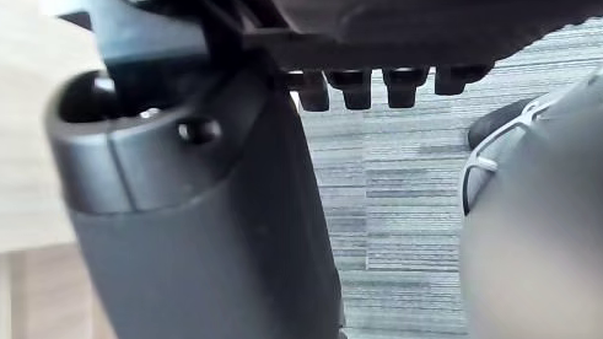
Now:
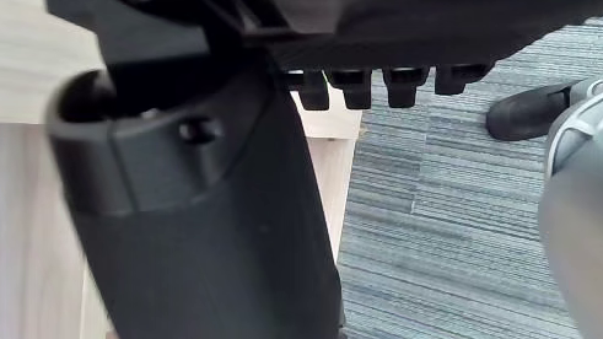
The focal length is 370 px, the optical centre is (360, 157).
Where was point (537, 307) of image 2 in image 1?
out of view
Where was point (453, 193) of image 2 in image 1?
[403, 241]
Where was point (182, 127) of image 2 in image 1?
on the gripper
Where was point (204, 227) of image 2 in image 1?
on the gripper
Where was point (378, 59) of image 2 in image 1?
on the gripper
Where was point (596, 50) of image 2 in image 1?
[497, 86]
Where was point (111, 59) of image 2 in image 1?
on the gripper
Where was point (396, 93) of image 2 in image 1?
on the gripper
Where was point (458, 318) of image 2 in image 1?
out of view
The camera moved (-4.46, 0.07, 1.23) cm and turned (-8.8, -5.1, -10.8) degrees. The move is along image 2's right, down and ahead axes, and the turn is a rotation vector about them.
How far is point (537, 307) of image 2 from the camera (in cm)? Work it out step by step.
In image 1: out of view, so can't triangulate
Depth by eye: about 56.8 cm
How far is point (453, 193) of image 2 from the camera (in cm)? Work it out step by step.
In image 1: (403, 241)
Lens distortion: small
Without the rotation = (403, 241) rotated by (8.8, 5.1, 10.8) degrees = (424, 193)
Shift in x = 424 - 453 = -29 px
Pixels from centre = 424 - 360 = 64 px
Depth = (focal length * move right - pixels from centre * move ahead) / shift = (370 * (-4.46) - 64 * 1.23) / (-29) = (-1650.2 - 78.72) / (-29) = -1728.92 / (-29) = 59.6 cm
